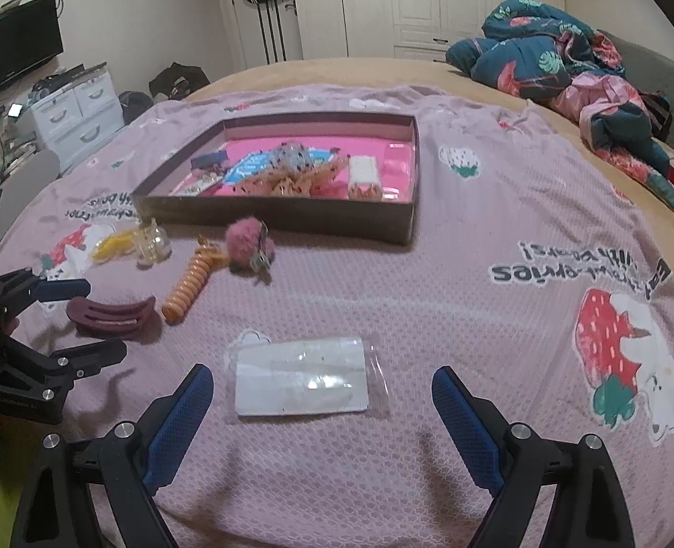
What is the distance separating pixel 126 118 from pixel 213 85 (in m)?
0.74

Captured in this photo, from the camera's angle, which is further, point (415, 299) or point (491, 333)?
point (415, 299)

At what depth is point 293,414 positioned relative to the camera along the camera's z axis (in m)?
0.13

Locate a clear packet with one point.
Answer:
(306, 383)

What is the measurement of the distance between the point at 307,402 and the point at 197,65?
3.14 metres

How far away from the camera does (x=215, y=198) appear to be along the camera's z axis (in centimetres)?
23.8

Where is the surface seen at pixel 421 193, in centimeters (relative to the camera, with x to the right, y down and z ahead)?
(8.3, -8.0, 27.4)

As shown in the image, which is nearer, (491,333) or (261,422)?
(261,422)

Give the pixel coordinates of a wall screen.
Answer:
(5,52)

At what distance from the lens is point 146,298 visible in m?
0.21

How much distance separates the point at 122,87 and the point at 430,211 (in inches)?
92.45

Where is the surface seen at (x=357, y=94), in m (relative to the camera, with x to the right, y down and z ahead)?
(0.046, -0.373, 0.527)

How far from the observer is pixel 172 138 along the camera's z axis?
464 mm

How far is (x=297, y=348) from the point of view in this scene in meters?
0.15

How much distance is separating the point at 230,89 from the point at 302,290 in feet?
3.24

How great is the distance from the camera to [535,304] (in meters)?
0.17

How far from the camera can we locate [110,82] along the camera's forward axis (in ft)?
3.26

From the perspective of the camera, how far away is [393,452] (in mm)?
121
